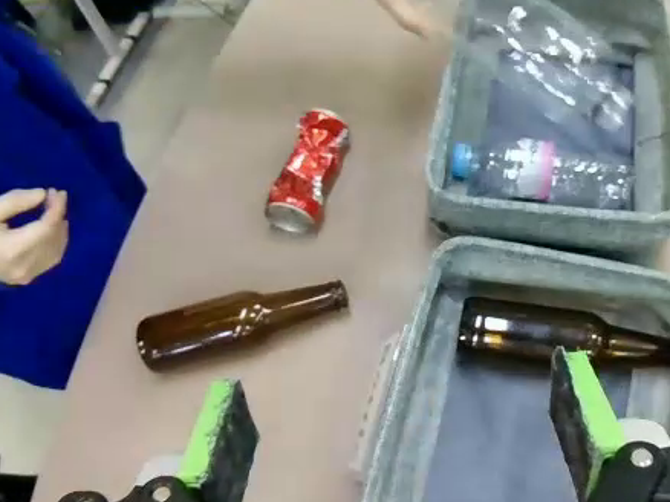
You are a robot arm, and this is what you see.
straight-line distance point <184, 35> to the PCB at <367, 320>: No PCB in this image.
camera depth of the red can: 21.1 inches.
